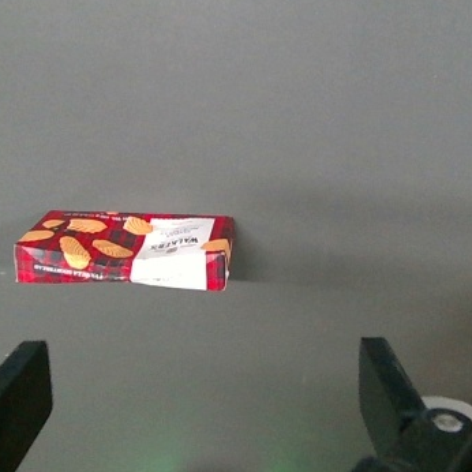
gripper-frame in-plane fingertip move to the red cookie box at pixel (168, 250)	59 mm to the left and 87 mm down
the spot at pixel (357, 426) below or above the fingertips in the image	below
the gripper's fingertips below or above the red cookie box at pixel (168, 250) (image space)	below
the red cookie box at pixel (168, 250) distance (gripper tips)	385 mm
